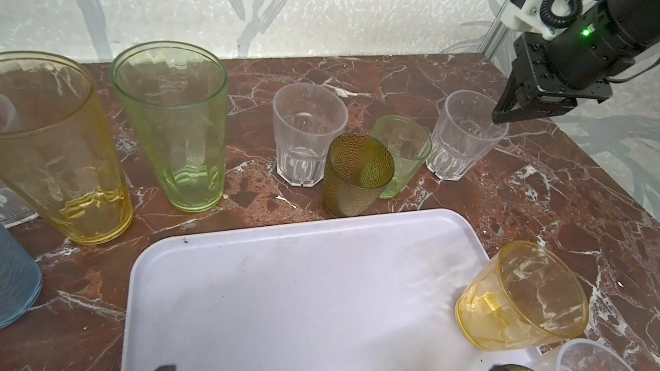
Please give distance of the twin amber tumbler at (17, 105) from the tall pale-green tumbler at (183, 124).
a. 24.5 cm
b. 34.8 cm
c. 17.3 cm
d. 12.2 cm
d. 12.2 cm

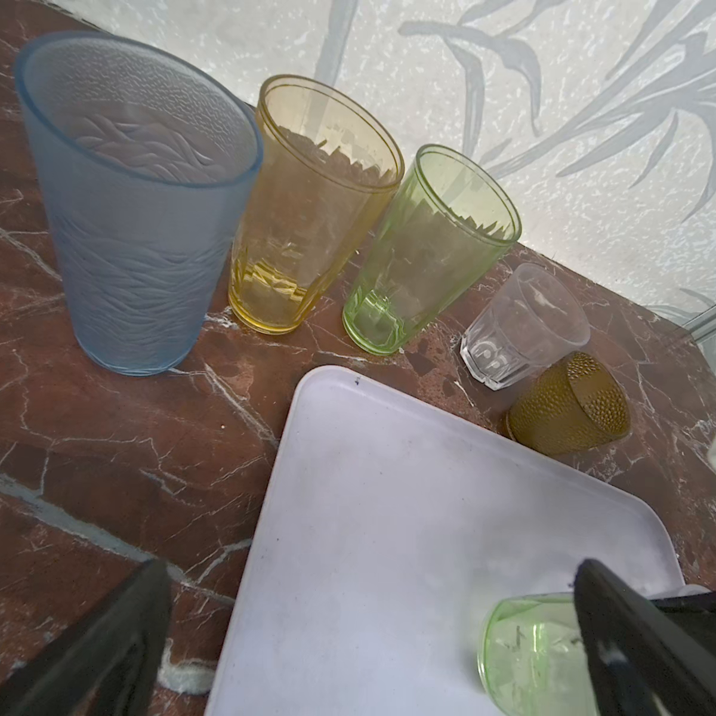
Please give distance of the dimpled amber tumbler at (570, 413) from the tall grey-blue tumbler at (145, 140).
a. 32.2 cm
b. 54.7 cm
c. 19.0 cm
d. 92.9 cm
a. 32.2 cm

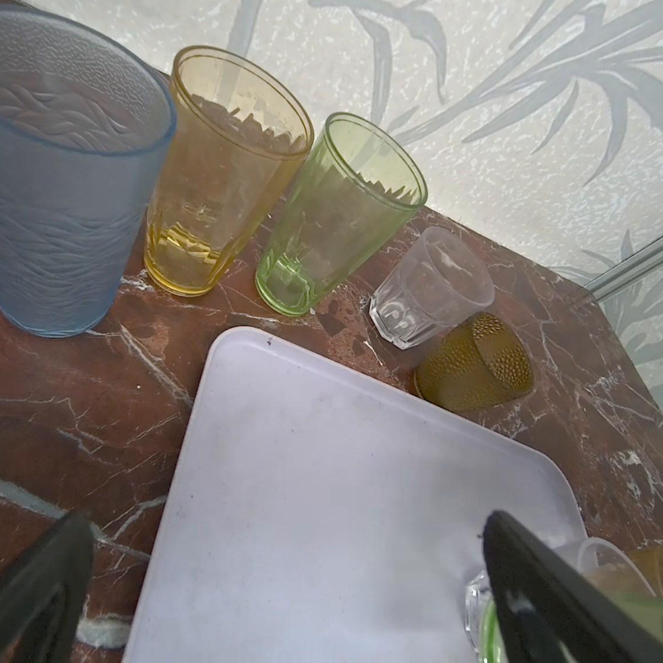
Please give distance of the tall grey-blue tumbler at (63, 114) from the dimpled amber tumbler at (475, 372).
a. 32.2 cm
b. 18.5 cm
a. 32.2 cm

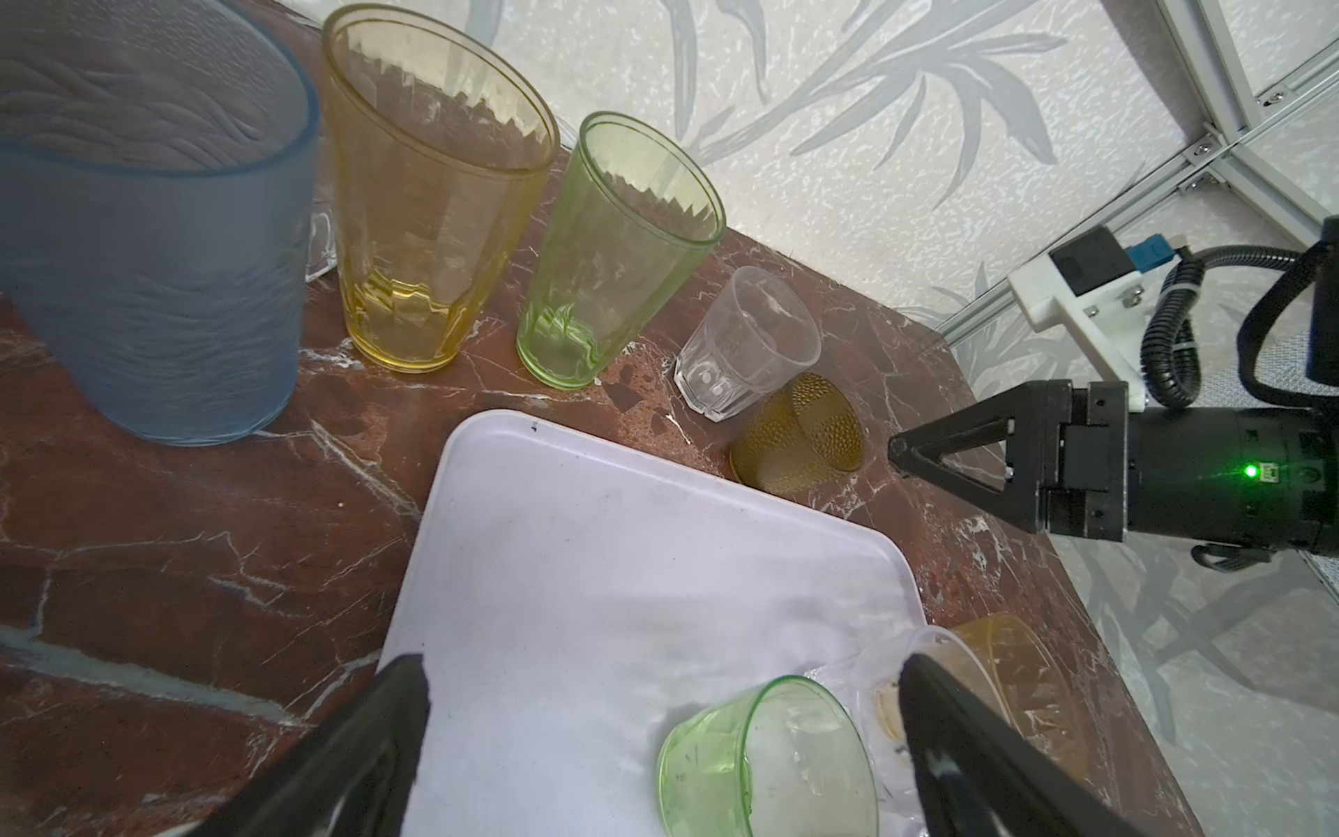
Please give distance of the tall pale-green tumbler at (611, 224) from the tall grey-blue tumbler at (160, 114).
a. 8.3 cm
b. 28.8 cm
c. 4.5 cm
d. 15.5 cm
d. 15.5 cm

